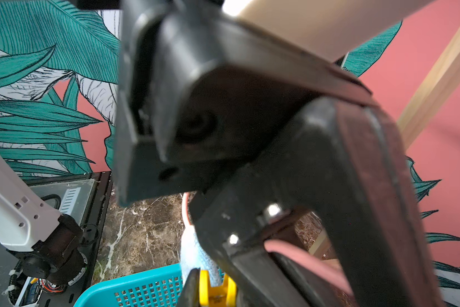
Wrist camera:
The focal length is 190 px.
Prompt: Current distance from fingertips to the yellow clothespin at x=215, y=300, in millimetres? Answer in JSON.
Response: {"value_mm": 16}

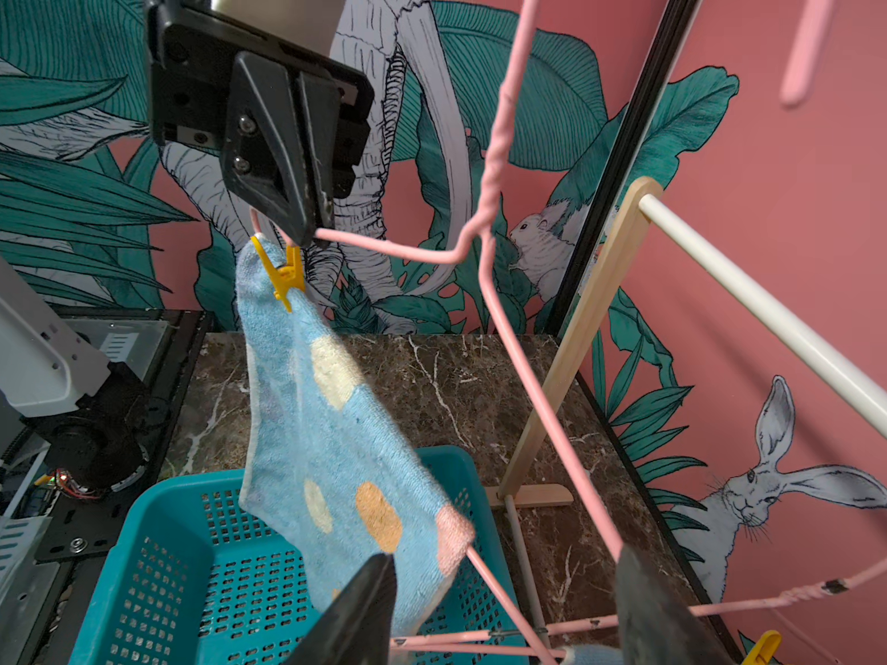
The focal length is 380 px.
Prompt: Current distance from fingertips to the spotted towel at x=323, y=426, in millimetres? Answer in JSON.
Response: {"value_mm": 180}

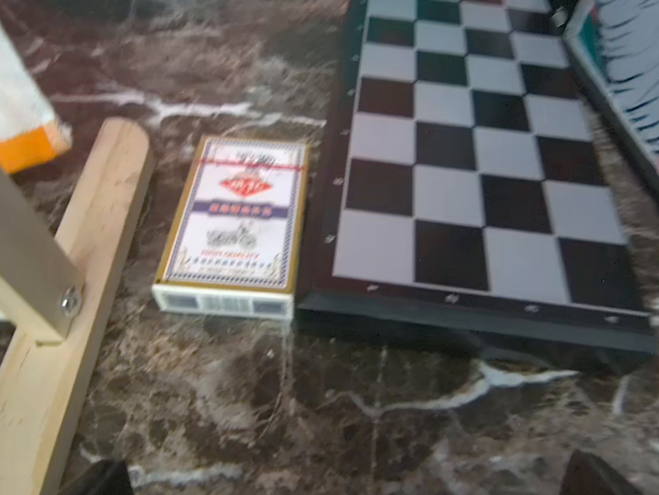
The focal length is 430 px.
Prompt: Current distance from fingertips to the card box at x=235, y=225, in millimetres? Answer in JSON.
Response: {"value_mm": 125}

